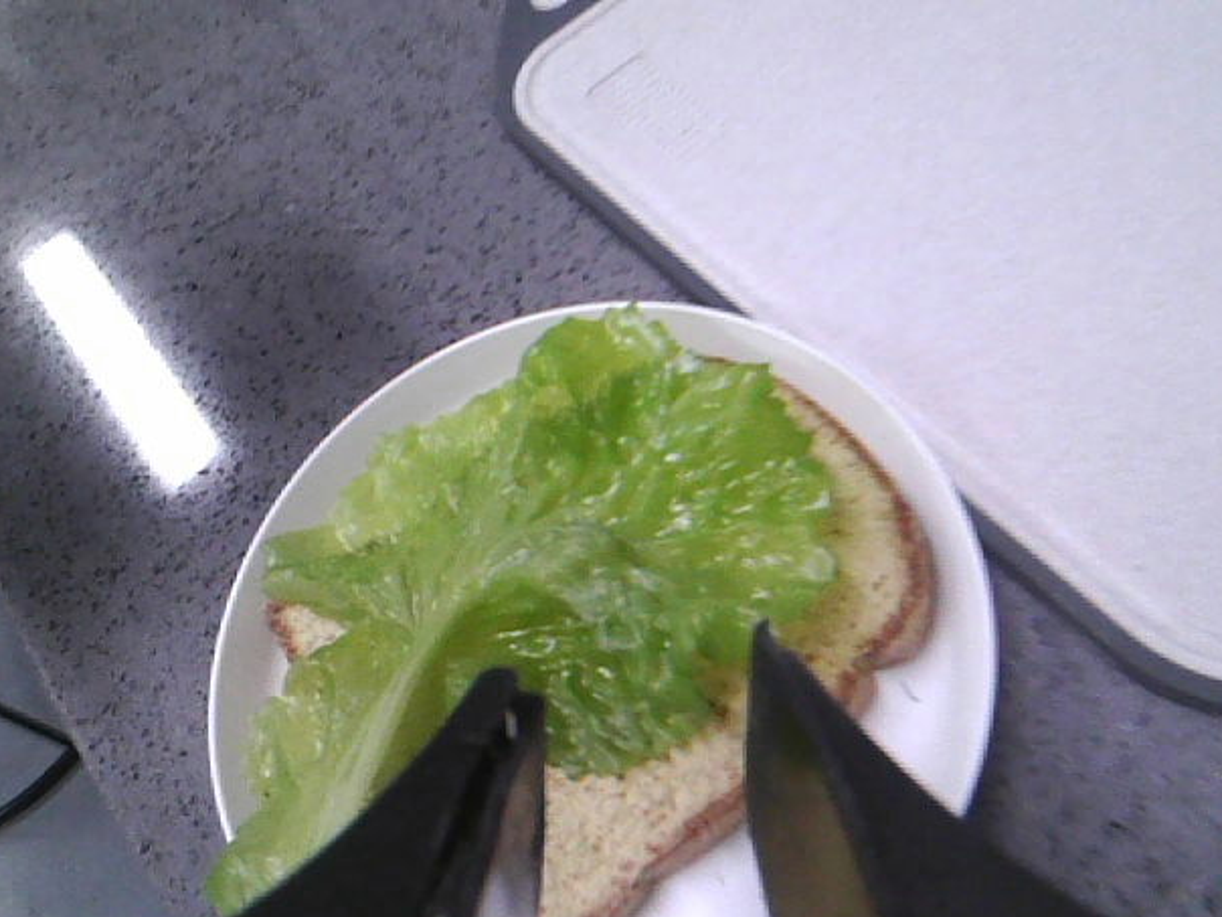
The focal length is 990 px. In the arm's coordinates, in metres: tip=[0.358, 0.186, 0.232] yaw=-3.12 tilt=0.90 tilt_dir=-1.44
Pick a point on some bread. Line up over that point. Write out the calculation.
Bread: at (620, 830)
Where the gripper would land: (723, 881)
Error right in the image ≈ -0.020 m
Error up in the image ≈ 0.008 m
Image right, in the arm's axes = (cos(yaw), sin(yaw)) = (cos(-3.12), sin(-3.12)) = (-1.000, -0.022)
Image up, in the arm's axes = (-sin(yaw), cos(yaw)) = (0.022, -1.000)
Move = error right × image right + error up × image up = -0.020 × (-1.000, -0.022) + 0.008 × (0.022, -1.000) = (0.020, -0.008) m
Goal = tip + move = (0.358, 0.186) + (0.020, -0.008) = (0.378, 0.178) m
Length of the move = √(0.020² + (-0.008)²) = 0.022 m
Lined up to begin with (within 0.02 m)? 0.022 ≥ 0.02, so no
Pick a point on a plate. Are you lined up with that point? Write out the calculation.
Plate: at (931, 717)
Where the gripper would land: (723, 881)
Error right in the image ≈ 0.047 m
Error up in the image ≈ 0.029 m
Image right, in the arm's axes = (cos(yaw), sin(yaw)) = (cos(-3.12), sin(-3.12)) = (-1.000, -0.022)
Image up, in the arm's axes = (-sin(yaw), cos(yaw)) = (0.022, -1.000)
Move = error right × image right + error up × image up = 0.047 × (-1.000, -0.022) + 0.029 × (0.022, -1.000) = (-0.046, -0.030) m
Goal = tip + move = (0.358, 0.186) + (-0.046, -0.030) = (0.312, 0.156) m
Length of the move = √((-0.046)² + (-0.030)²) = 0.055 m
Lined up (within 0.02 m)? 0.055 ≥ 0.02, so no
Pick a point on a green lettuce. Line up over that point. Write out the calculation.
Green lettuce: at (593, 527)
Where the gripper would land: (723, 881)
Error right in the image ≈ -0.021 m
Error up in the image ≈ 0.066 m
Image right, in the arm's axes = (cos(yaw), sin(yaw)) = (cos(-3.12), sin(-3.12)) = (-1.000, -0.022)
Image up, in the arm's axes = (-sin(yaw), cos(yaw)) = (0.022, -1.000)
Move = error right × image right + error up × image up = -0.021 × (-1.000, -0.022) + 0.066 × (0.022, -1.000) = (0.022, -0.066) m
Goal = tip + move = (0.358, 0.186) + (0.022, -0.066) = (0.380, 0.120) m
Length of the move = √(0.022² + (-0.066)²) = 0.070 m
Lined up to begin with (within 0.02 m)? 0.070 ≥ 0.02, so no
